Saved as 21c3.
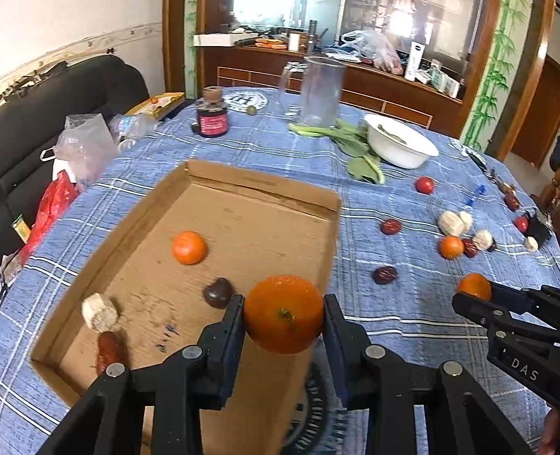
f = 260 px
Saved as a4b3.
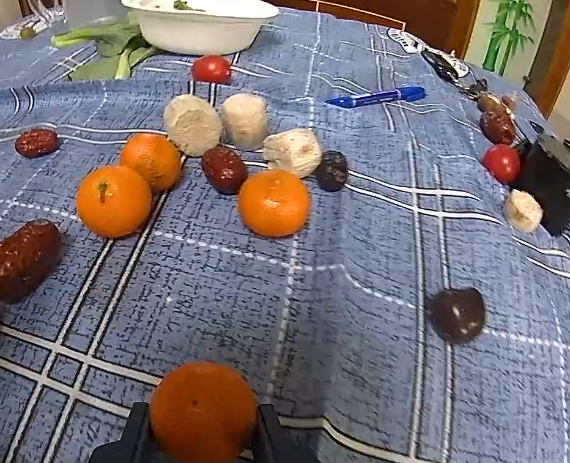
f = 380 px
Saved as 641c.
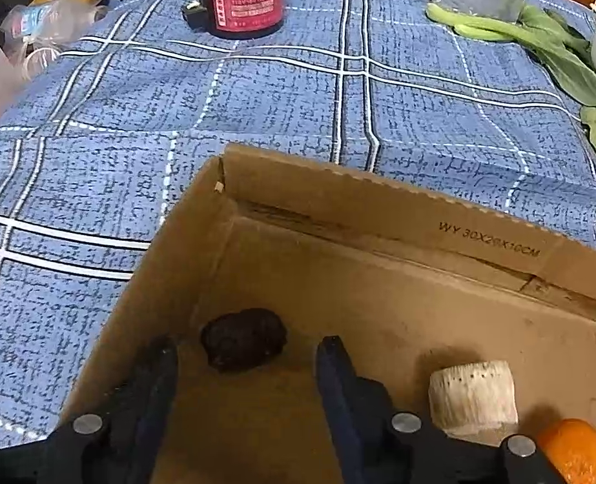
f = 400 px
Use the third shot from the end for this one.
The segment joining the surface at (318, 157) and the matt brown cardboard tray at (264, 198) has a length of 142 mm.
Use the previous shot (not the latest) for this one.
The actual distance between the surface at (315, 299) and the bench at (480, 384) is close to 87 mm.
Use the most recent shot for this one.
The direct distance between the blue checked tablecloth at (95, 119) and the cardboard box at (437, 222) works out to 170 mm.
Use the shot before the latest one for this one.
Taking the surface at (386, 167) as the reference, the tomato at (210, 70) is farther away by 38 mm.
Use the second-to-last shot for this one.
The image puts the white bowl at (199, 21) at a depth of 290 mm.
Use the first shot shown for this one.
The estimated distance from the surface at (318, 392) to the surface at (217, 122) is 428 mm.
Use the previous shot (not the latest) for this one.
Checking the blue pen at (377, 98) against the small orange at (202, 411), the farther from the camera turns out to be the blue pen.
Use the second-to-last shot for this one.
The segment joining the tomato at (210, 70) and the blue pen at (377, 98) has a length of 141 mm.
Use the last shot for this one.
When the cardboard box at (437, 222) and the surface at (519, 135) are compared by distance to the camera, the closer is the cardboard box at (437, 222).
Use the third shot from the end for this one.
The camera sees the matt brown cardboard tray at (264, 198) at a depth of 323 mm.
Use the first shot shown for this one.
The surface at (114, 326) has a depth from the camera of 190 mm.
